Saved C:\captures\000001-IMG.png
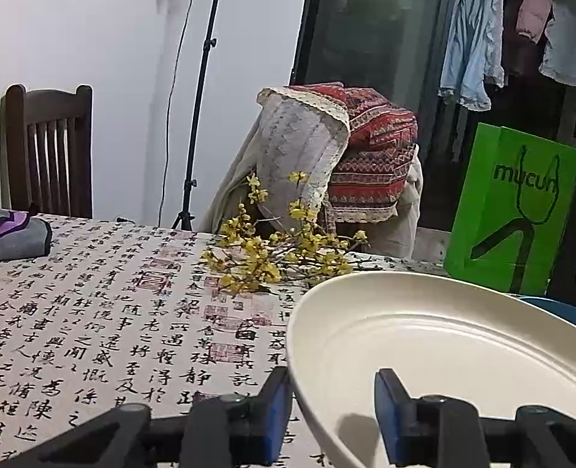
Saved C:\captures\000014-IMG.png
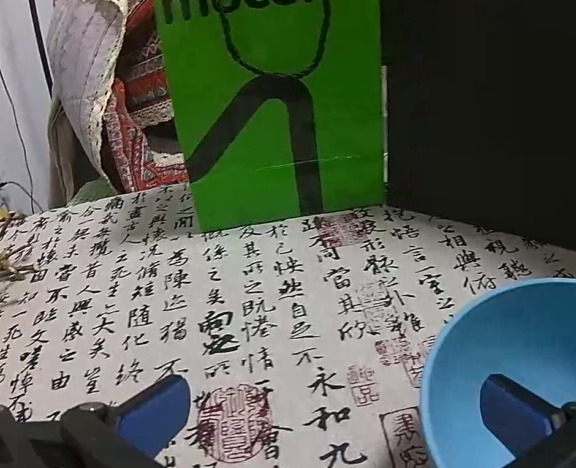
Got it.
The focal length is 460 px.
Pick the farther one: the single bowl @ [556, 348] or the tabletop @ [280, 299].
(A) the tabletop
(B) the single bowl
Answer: (A)
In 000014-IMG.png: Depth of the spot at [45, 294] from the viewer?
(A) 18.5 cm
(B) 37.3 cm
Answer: (B)
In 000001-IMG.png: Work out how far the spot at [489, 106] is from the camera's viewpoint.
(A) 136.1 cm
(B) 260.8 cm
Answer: (B)
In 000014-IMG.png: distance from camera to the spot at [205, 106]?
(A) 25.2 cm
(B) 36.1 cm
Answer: (B)
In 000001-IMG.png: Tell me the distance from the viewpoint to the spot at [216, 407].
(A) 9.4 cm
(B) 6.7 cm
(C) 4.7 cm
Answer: (A)
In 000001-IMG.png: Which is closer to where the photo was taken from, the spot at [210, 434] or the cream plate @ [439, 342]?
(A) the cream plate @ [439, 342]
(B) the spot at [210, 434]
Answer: (B)
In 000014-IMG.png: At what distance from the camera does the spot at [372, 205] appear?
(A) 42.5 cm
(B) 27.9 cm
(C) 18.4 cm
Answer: (A)
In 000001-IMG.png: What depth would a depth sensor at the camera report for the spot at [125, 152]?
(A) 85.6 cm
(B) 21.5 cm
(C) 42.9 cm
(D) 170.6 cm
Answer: (D)
